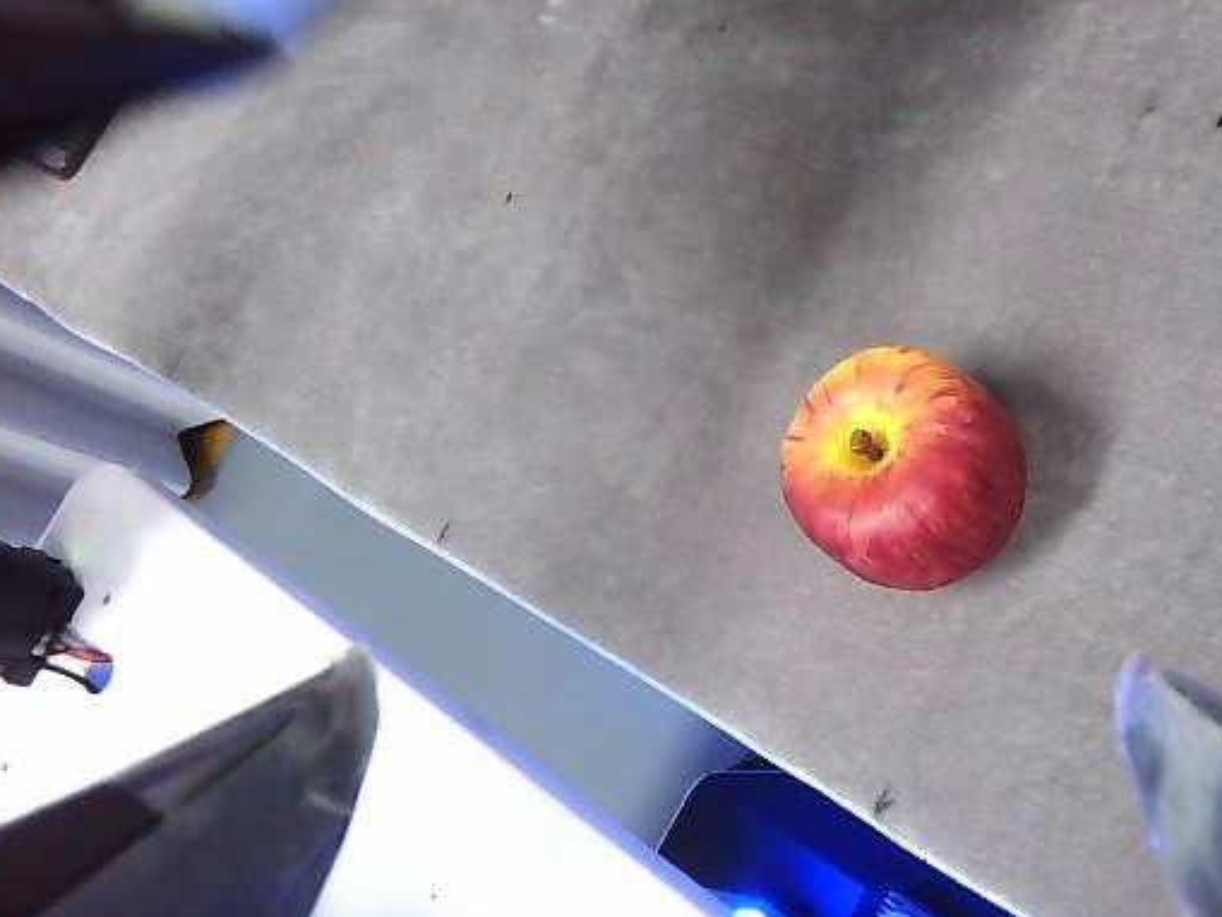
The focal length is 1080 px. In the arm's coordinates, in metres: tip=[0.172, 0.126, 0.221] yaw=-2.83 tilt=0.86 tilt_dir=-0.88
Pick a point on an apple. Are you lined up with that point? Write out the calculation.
Apple: at (899, 454)
Where the gripper would land if it went straight down: (1041, 840)
Offset right in the picture ≈ -0.018 m
Offset up in the picture ≈ 0.097 m
Picture right, in the arm's axes = (cos(yaw), sin(yaw)) = (cos(-2.83), sin(-2.83)) = (-0.952, -0.307)
Picture up, in the arm's axes = (-sin(yaw), cos(yaw)) = (0.307, -0.952)
Move = offset right × picture right + offset up × picture up = -0.018 × (-0.952, -0.307) + 0.097 × (0.307, -0.952) = (0.047, -0.087) m
Goal = tip + move = (0.172, 0.126) + (0.047, -0.087) = (0.219, 0.039) m
Distance to move = √(0.047² + (-0.087)²) = 0.099 m
Lined up (within 0.02 m)? 0.099 ≥ 0.02, so no
